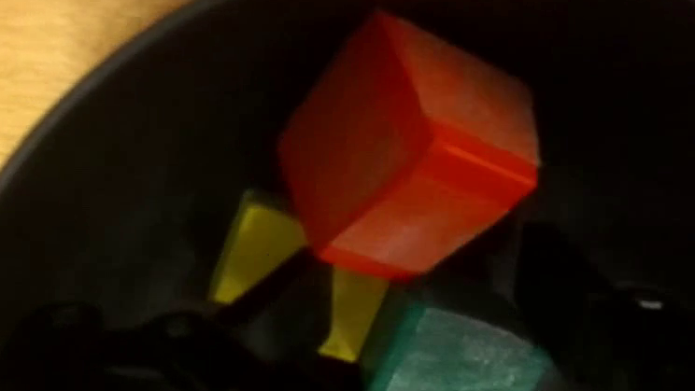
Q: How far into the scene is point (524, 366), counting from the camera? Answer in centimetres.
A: 16.0 cm
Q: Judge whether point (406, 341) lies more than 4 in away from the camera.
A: Yes
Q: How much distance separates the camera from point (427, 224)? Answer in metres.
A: 0.133 m
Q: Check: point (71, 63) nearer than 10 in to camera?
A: Yes
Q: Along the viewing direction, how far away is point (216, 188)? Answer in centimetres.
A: 15.9 cm
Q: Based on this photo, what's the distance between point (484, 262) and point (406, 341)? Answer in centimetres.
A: 3.6 cm
